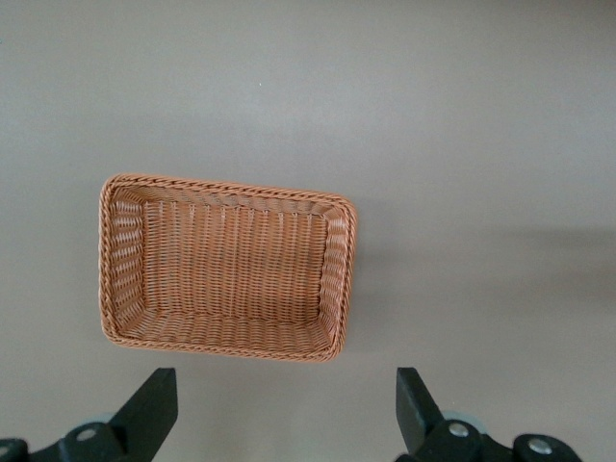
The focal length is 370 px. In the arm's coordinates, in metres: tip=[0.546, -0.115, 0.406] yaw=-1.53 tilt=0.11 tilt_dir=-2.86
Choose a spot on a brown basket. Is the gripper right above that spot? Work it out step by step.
Brown basket: at (225, 269)
Going straight down, the gripper lands at: (296, 225)
Gap right in the image ≈ -0.110 m
Gap up in the image ≈ -0.065 m
Image right, in the arm's axes = (cos(yaw), sin(yaw)) = (cos(-1.53), sin(-1.53)) = (0.041, -0.999)
Image up, in the arm's axes = (-sin(yaw), cos(yaw)) = (0.999, 0.041)
Move = gap right × image right + gap up × image up = -0.110 × (0.041, -0.999) + (-0.065) × (0.999, 0.041) = (-0.069, 0.107) m
Goal = tip + move = (0.546, -0.115) + (-0.069, 0.107) = (0.477, -0.008) m
Length of the move = √((-0.069)² + 0.107²) = 0.127 m
Lined up (within 0.02 m)? 0.127 ≥ 0.02, so no
